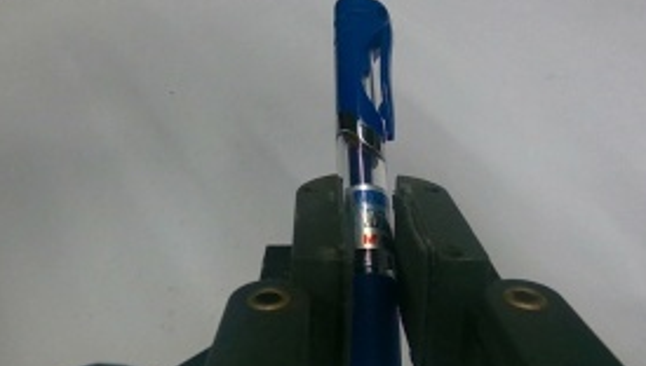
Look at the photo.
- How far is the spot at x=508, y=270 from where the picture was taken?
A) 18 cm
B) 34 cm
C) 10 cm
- A)
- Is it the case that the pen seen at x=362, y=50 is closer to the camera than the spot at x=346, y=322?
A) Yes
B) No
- B)
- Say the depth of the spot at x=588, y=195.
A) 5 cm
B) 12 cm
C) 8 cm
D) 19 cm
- D)
